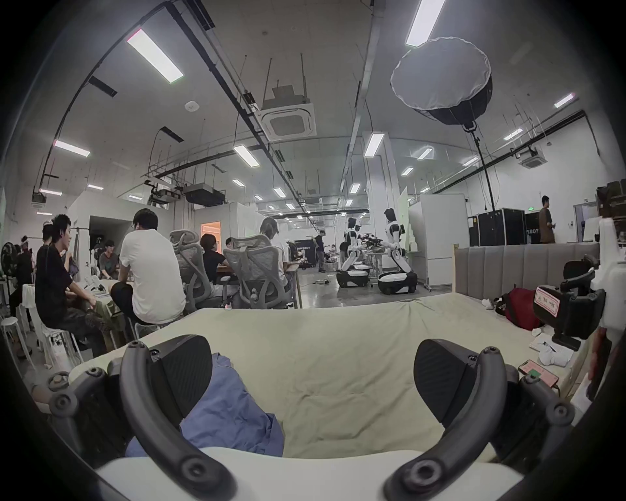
Along the viewing direction, how far away is the surface at (398, 292)?
3.02 meters

Depth estimate for the surface at (196, 281), please.
1.60 meters

So how far is the surface at (260, 204) from the surface at (196, 281)?
7.20 meters

Tell me if the surface at (260, 204) is farther away than the surface at (286, 153). (Y/N)
Y

Is the surface at (417, 241) less than 7 meters from the camera? (Y/N)
Y

Is the surface at (223, 349) less than 1 meter away from where the picture was taken? (Y/N)
Y

